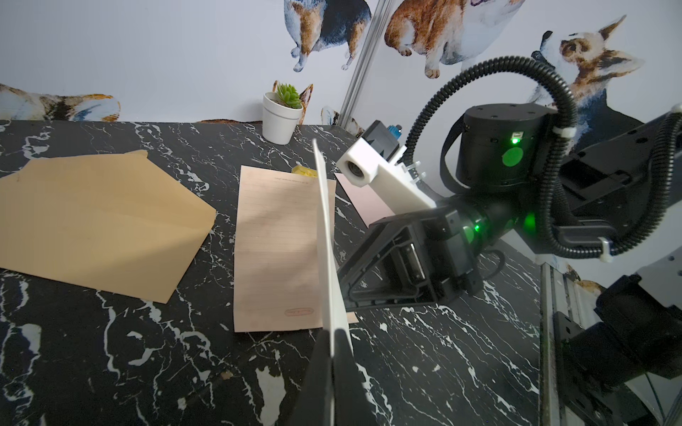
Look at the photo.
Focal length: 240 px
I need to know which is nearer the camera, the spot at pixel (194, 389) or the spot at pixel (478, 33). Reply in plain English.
Measured from the camera, the closer of the spot at pixel (194, 389) and the spot at pixel (478, 33) is the spot at pixel (194, 389).
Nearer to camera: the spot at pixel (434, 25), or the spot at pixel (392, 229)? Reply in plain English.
Depth-wise, of the spot at pixel (434, 25) and the spot at pixel (392, 229), the nearer is the spot at pixel (392, 229).
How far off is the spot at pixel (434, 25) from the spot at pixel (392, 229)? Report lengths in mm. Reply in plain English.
The spot at pixel (392, 229) and the spot at pixel (434, 25) are 704 millimetres apart.
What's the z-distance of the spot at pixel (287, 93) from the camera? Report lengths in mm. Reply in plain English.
The range from the camera to the spot at pixel (287, 93) is 521 millimetres.
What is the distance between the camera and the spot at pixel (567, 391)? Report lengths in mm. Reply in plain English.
The range from the camera to the spot at pixel (567, 391) is 306 millimetres.
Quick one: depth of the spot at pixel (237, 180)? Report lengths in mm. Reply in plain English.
The picture puts the spot at pixel (237, 180) at a depth of 403 millimetres.
